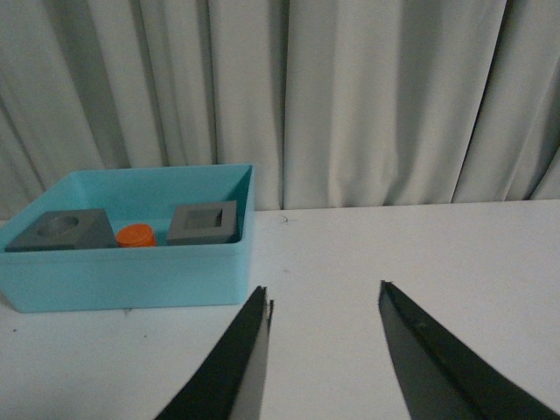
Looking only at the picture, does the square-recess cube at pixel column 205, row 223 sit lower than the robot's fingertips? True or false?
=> False.
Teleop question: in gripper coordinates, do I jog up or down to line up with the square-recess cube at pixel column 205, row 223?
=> In the end effector's frame, pointing straight at the square-recess cube at pixel column 205, row 223 requires the gripper to move down.
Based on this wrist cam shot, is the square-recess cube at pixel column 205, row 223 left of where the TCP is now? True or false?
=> True.
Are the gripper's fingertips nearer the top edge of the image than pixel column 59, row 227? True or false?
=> False.
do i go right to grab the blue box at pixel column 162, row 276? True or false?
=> False.
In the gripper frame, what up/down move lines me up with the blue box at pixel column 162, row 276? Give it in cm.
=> The up/down offset of the blue box at pixel column 162, row 276 from the tool axis, in the end effector's frame, is 20.6 cm down.
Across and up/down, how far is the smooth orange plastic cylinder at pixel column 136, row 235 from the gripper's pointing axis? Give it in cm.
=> The in-plane displacement from the gripper axis to the smooth orange plastic cylinder at pixel column 136, row 235 amounts to 19.8 cm to the left and 18.4 cm down.
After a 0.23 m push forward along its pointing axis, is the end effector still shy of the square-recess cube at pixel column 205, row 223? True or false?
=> True.
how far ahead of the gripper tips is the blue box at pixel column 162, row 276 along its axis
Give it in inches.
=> That'd be 9.9 in.
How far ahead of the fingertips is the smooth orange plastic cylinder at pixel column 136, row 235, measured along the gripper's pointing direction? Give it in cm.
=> The smooth orange plastic cylinder at pixel column 136, row 235: 30.5 cm.
